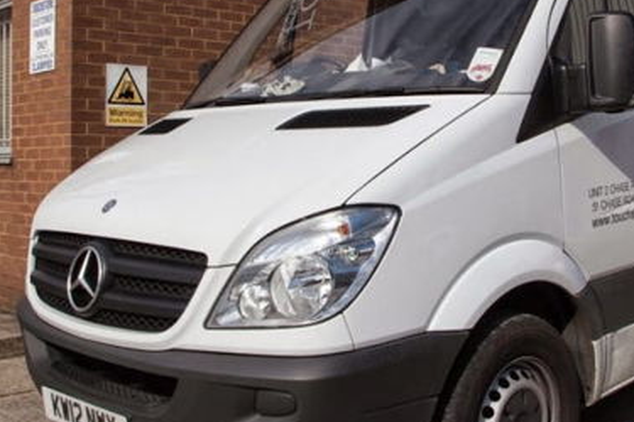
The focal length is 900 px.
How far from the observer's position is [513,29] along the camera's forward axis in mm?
3164

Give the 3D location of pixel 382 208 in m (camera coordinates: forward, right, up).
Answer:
(2.66, 0.20, 0.01)

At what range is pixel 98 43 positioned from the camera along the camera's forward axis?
20.5ft

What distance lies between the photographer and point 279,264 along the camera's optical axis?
8.74 ft

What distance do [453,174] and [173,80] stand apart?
4.20 meters

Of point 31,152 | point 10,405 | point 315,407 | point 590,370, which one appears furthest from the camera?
point 31,152

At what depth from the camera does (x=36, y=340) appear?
11.5 feet

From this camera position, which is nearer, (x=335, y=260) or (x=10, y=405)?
(x=335, y=260)

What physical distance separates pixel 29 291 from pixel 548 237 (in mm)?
2019

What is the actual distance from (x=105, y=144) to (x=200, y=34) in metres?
1.11

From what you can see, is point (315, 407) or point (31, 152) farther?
point (31, 152)

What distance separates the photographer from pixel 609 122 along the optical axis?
3342mm

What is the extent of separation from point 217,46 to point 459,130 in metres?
4.28

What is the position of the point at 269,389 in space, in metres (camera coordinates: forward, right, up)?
(2.62, -0.13, -0.50)

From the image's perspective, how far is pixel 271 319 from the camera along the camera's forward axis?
8.73 ft

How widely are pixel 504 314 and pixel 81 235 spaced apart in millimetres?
1513

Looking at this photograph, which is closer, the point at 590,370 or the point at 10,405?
the point at 590,370

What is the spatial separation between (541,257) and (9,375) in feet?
12.1

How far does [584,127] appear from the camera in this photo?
325cm

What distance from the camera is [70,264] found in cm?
332

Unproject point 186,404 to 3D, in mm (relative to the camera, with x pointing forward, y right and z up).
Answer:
(2775, -383, -571)

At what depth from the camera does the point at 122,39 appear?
637 cm

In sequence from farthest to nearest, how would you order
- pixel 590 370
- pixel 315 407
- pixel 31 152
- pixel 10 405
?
pixel 31 152, pixel 10 405, pixel 590 370, pixel 315 407
